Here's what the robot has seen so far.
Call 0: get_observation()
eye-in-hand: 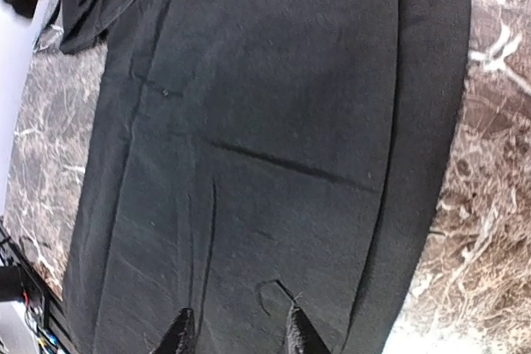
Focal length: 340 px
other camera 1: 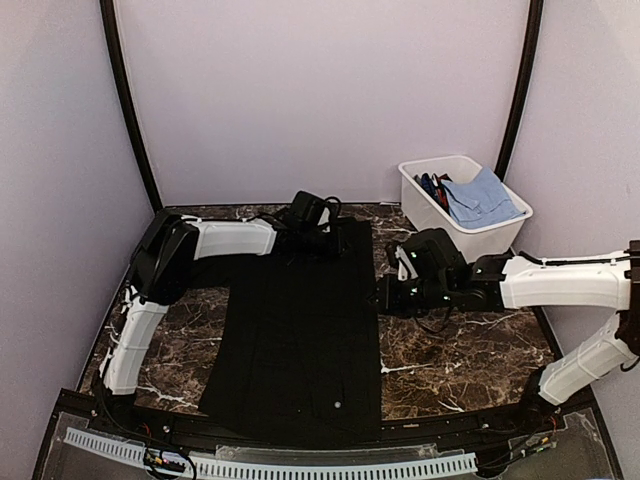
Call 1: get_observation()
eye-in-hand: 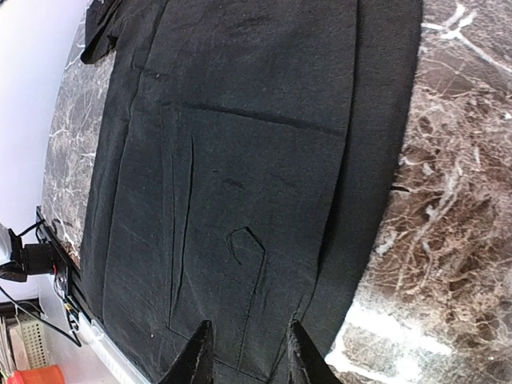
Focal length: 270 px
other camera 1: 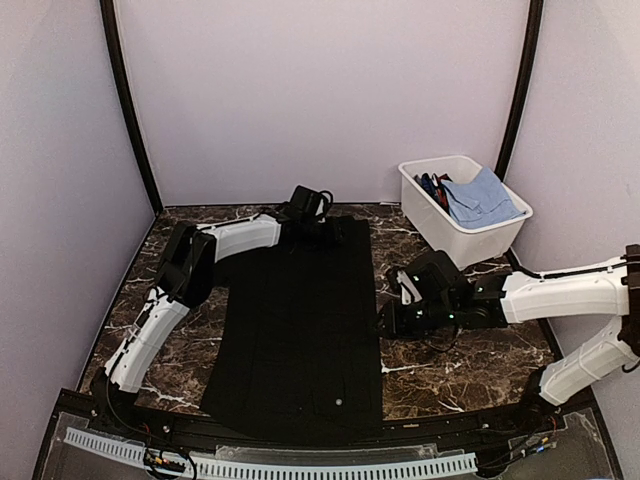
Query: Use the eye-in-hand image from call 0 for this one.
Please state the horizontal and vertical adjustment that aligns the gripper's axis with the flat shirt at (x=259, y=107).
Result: right: 1.3 cm, up: 0.8 cm
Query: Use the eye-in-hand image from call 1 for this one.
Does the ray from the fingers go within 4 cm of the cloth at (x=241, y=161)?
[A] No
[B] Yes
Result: [B] Yes
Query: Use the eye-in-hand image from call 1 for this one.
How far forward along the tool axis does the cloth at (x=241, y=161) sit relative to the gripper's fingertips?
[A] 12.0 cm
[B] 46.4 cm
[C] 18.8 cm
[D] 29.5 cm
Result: [A] 12.0 cm
